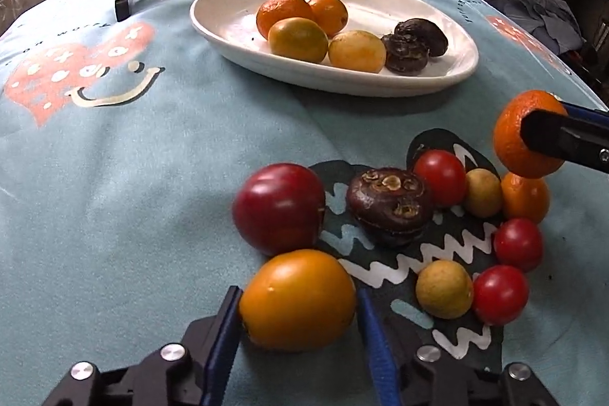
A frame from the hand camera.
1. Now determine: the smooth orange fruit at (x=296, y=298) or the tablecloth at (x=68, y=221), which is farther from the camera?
The tablecloth.
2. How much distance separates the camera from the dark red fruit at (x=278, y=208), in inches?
4.6 inches.
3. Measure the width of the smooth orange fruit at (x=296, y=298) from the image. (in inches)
1.6 inches.
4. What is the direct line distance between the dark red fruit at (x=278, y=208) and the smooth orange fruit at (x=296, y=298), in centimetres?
3.5 centimetres.
